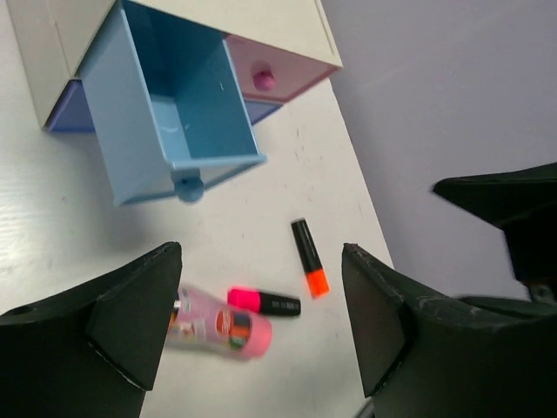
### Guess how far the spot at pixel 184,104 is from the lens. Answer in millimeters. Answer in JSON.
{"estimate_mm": 268}

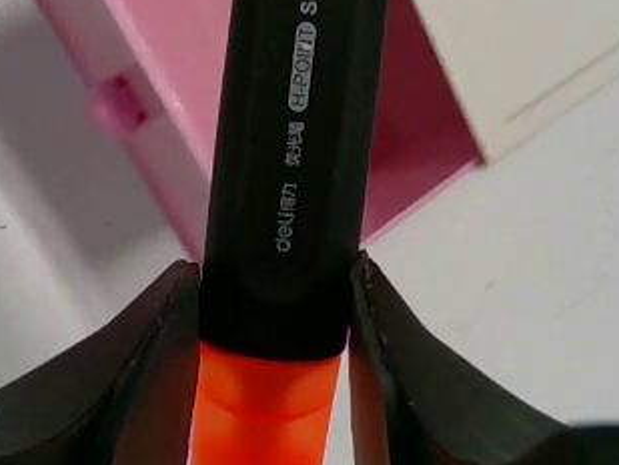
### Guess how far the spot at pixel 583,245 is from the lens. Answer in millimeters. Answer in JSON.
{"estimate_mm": 497}

